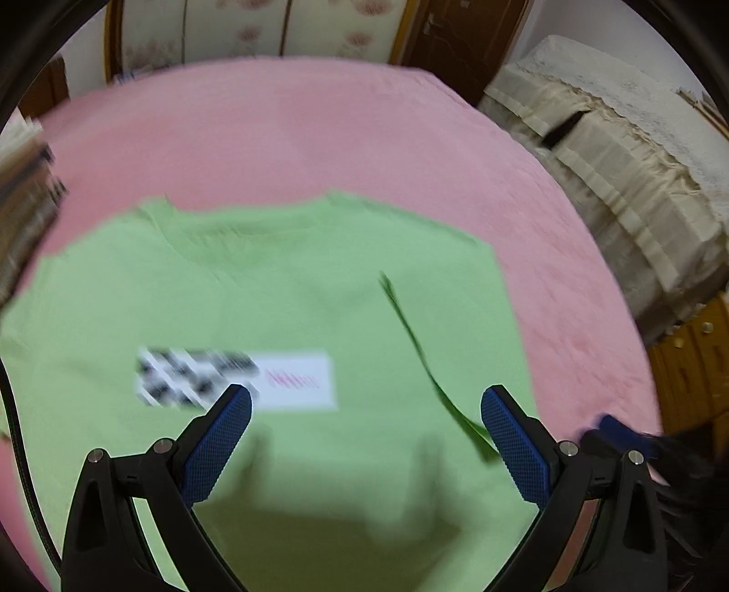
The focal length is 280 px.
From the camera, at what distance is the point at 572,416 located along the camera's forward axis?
196 millimetres

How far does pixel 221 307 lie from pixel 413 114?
1.862 ft

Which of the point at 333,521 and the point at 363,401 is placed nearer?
the point at 333,521

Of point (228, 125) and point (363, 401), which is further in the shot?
point (228, 125)

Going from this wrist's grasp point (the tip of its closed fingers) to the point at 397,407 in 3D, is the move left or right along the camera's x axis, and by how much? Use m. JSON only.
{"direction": "right", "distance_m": 0.024}

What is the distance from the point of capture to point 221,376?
0.561 feet

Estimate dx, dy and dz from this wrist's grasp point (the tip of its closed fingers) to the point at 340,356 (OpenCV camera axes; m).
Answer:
(-0.015, 0.000, 0.065)

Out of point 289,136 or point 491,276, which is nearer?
point 491,276

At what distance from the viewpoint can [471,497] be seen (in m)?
0.154

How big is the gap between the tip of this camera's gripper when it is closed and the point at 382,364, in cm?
6.9

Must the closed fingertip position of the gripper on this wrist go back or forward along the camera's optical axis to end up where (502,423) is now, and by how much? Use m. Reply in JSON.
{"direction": "back", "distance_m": 0.044}

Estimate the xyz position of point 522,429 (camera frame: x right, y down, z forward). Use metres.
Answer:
(0.052, 0.040, 0.073)

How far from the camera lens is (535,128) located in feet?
2.873

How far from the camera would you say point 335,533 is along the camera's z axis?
0.132m

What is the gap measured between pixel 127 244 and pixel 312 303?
0.205m

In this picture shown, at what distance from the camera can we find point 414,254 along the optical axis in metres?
0.252

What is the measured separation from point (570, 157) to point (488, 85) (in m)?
0.895

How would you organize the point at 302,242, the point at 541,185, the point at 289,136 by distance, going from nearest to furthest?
the point at 302,242
the point at 289,136
the point at 541,185

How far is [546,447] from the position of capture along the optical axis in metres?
0.062

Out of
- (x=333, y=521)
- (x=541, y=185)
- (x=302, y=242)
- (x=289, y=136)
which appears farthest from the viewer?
(x=541, y=185)

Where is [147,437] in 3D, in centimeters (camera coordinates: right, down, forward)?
(-14.7, 8.9, 13.3)

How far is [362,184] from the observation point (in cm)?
30.8

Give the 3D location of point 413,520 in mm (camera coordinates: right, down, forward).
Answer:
(34, 141, 143)

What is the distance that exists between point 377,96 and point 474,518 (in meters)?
0.778

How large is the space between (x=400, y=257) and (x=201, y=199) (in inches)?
8.81

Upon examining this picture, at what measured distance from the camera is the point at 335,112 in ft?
1.437

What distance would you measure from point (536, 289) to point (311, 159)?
0.317 m
